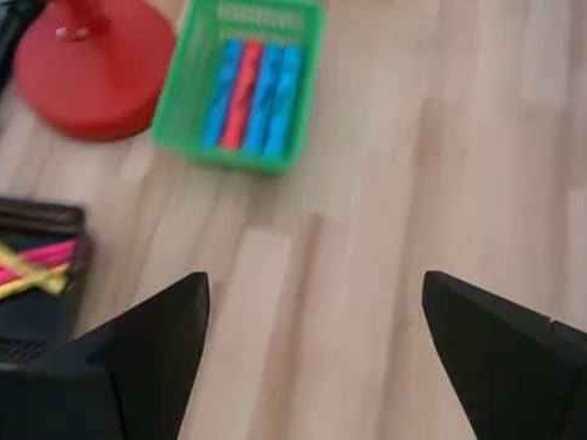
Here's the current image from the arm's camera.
Who's closer to the camera, the surface at column 437, row 247 or the surface at column 388, row 36? Answer in JSON.
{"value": "surface at column 437, row 247"}
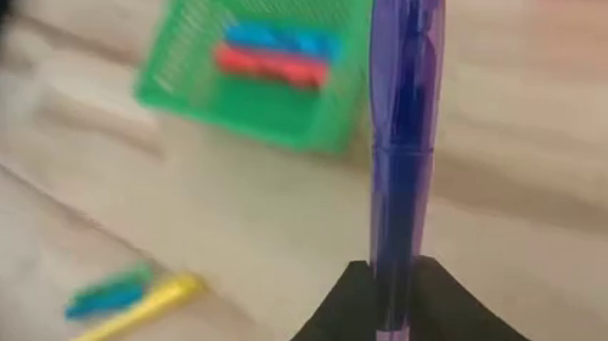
Who's closer to the camera, the surface at column 320, row 261 or the surface at column 86, row 142? Answer in JSON.
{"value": "surface at column 320, row 261"}
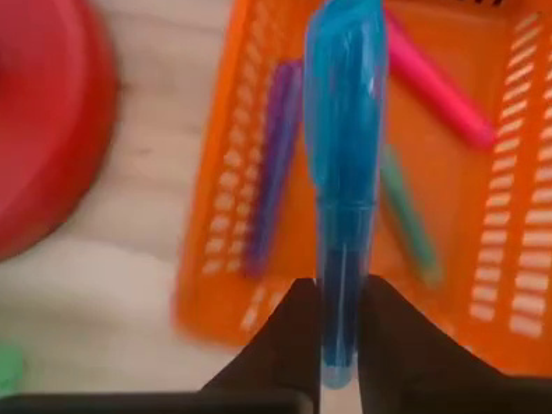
Who's closer to the camera, the surface at column 94, row 143 or the surface at column 231, row 168? Answer in JSON.
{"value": "surface at column 231, row 168"}
